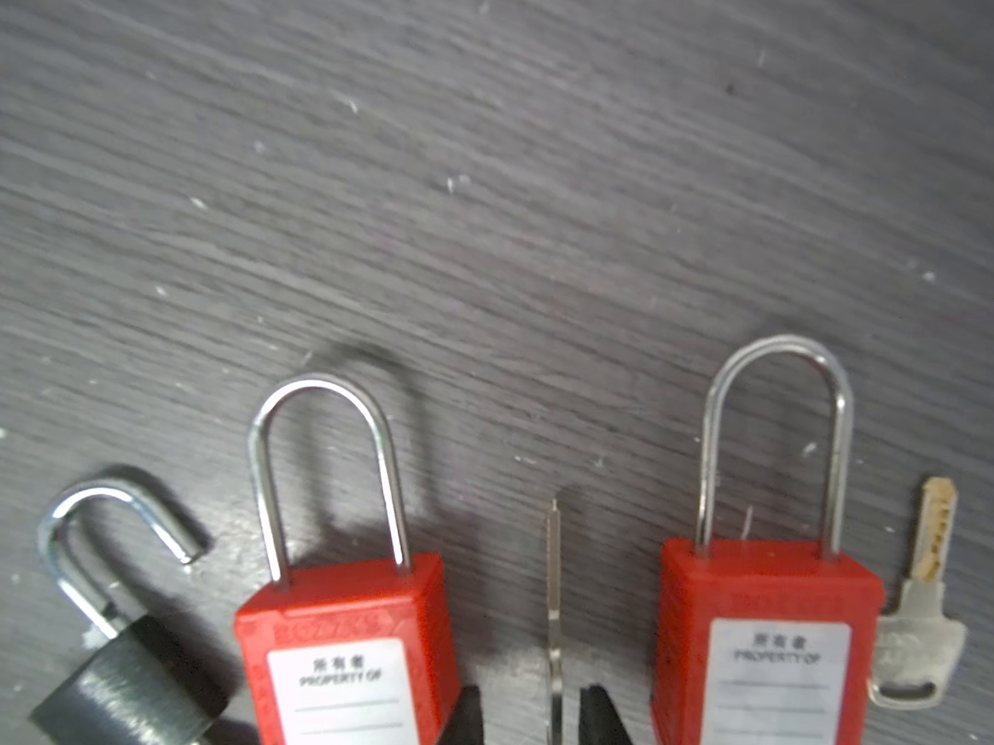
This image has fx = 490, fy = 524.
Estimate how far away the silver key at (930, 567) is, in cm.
11.1
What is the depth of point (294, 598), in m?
0.10
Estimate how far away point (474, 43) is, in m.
0.10
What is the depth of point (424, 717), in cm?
9.9
